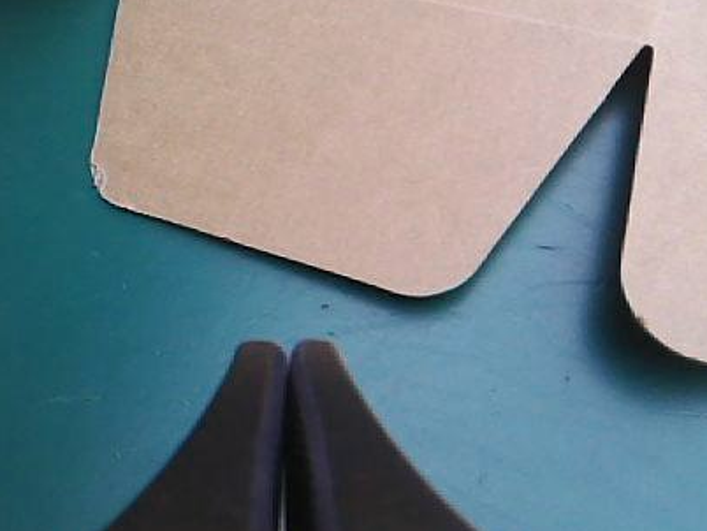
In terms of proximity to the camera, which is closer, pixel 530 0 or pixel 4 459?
pixel 4 459

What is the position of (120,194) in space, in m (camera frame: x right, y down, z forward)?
(-0.071, -0.022, 0.261)

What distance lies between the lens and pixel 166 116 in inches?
10.72

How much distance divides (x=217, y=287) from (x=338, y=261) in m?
0.036

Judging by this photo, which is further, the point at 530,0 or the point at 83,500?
the point at 530,0

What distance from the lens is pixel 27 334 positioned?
244 mm

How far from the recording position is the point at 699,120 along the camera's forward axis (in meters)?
0.271

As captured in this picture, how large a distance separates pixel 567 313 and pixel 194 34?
5.85 inches

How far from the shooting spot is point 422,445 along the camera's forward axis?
0.235m

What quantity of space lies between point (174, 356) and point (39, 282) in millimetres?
47

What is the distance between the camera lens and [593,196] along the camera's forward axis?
26.5cm

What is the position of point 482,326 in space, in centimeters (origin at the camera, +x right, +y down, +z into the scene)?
(3.5, 1.6, 24.8)

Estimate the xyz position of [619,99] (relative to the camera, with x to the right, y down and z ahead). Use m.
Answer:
(0.083, -0.052, 0.278)

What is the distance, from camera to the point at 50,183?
263mm

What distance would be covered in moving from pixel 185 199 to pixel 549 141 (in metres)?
0.112

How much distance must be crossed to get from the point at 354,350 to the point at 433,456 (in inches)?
1.34

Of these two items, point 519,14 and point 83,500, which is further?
point 519,14

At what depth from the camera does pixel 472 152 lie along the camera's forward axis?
0.879 feet

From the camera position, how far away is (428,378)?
24.2cm

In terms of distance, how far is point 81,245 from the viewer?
25.5 centimetres

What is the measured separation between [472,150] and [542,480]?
96 mm
